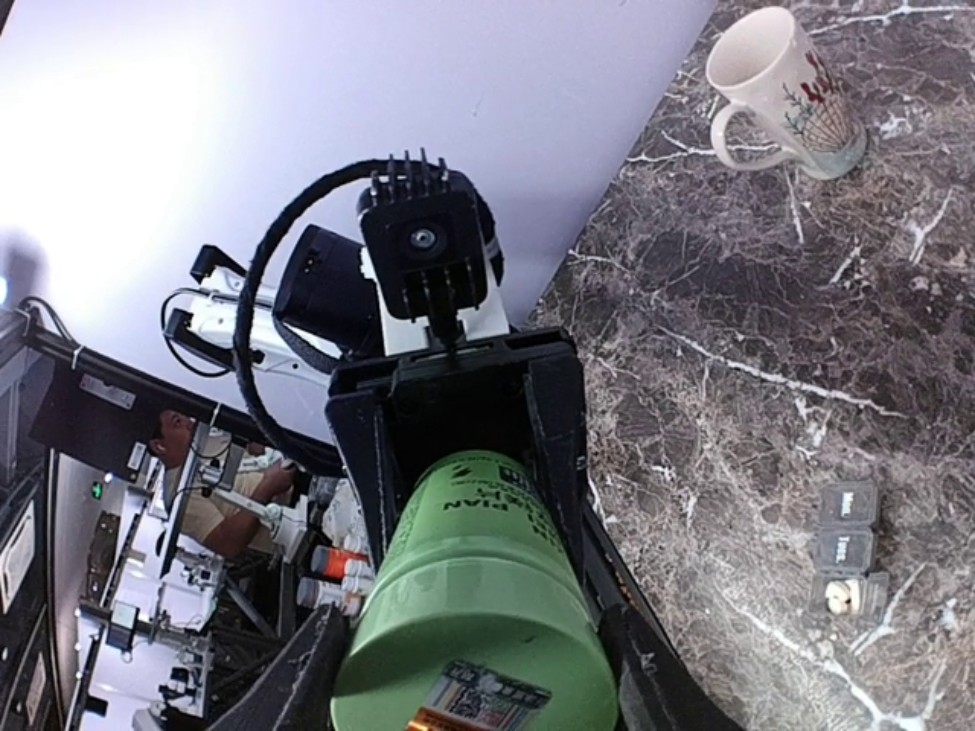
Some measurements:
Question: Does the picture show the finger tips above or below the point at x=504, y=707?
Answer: above

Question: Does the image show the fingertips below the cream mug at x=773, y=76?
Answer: yes

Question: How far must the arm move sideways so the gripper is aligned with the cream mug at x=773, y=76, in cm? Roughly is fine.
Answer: right by 22 cm

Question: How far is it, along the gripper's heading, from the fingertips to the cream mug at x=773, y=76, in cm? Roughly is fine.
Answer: 29 cm

